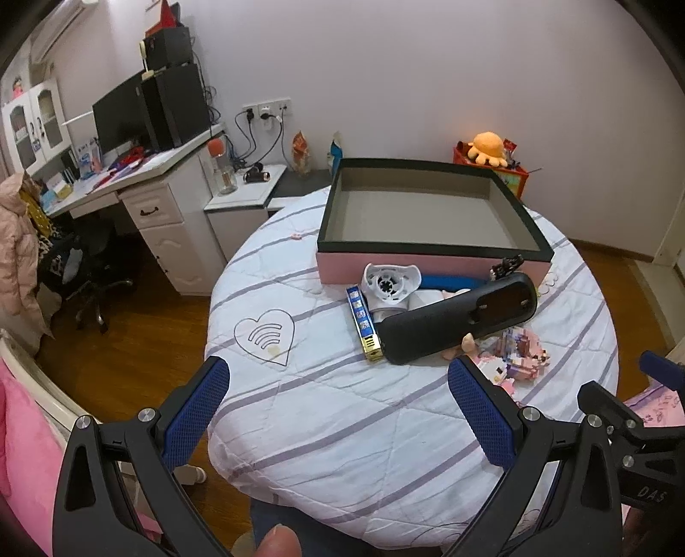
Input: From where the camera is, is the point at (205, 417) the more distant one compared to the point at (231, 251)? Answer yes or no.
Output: no
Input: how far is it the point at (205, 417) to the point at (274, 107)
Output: Going straight from the point at (205, 417) to the point at (274, 107) covers 1302 mm.
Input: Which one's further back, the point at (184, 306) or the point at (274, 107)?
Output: Between the point at (184, 306) and the point at (274, 107), the object deeper in the scene is the point at (184, 306).
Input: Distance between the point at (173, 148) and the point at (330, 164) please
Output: A straight line from the point at (173, 148) to the point at (330, 164) would be 707 mm long.
